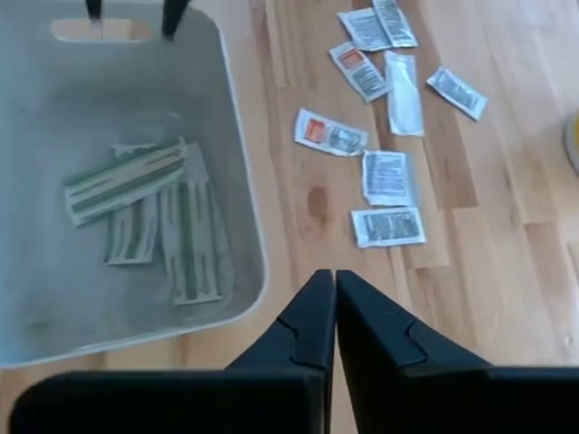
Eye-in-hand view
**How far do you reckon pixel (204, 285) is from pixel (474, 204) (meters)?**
0.25 meters.

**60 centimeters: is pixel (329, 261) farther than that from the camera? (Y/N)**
N.

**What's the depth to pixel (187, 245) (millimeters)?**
274 millimeters.

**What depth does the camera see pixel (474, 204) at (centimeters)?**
35 centimeters.

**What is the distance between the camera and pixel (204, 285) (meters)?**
0.27 meters.

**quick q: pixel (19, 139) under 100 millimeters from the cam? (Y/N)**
N.

